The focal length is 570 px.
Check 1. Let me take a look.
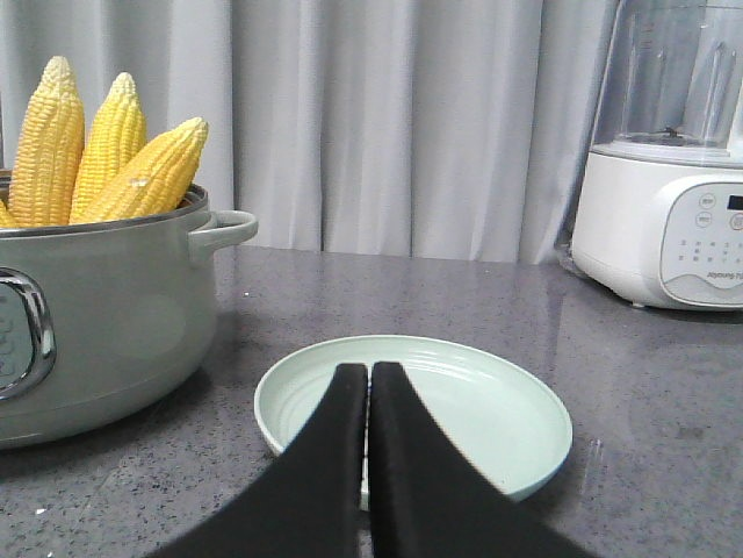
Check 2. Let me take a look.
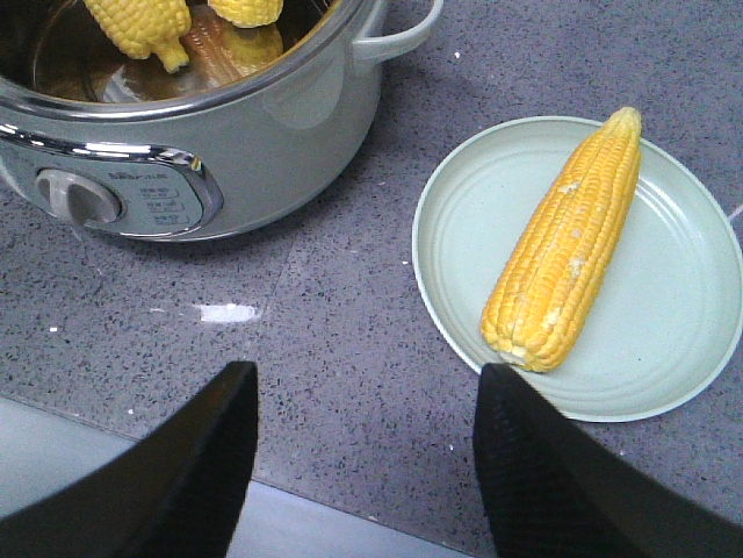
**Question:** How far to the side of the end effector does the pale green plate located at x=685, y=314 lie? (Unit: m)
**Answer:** Right: 0.190 metres.

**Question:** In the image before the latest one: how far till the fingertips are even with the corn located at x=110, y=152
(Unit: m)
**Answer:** ~0.349 metres.

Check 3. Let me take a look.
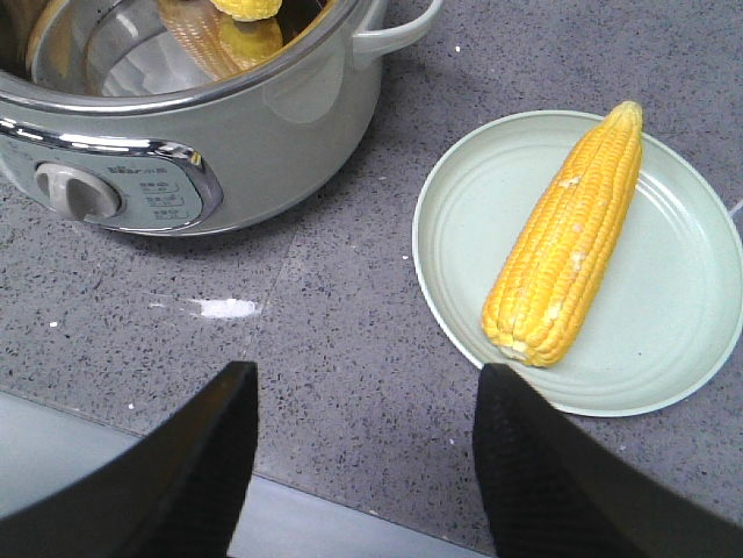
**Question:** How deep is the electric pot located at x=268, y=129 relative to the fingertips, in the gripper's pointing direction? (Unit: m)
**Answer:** ~0.187 metres.

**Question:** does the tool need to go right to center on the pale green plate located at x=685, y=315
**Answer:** Yep.

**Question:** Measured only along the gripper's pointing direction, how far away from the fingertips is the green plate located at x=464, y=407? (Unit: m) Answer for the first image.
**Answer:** ~0.237 metres.

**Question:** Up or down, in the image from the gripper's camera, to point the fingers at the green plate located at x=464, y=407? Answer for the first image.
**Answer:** Down.

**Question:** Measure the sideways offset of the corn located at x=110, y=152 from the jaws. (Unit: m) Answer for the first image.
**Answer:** Left: 0.200 metres.

